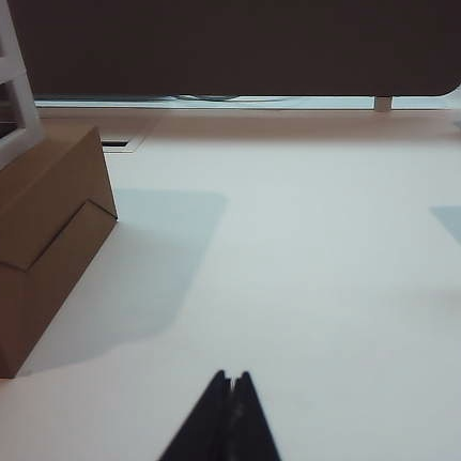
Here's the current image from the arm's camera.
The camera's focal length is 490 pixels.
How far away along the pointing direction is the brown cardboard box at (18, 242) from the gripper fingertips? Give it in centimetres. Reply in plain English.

Measured along the approach axis, the fingertips are short of the brown cardboard box at (18, 242) by 16.8 centimetres.

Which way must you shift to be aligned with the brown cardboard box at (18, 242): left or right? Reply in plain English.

Relative to my fingers, the brown cardboard box at (18, 242) is on my left.

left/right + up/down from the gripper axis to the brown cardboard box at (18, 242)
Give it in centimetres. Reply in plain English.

To line the gripper up with the brown cardboard box at (18, 242) in its own frame, it should move 14.9 centimetres to the left and 8.9 centimetres down.

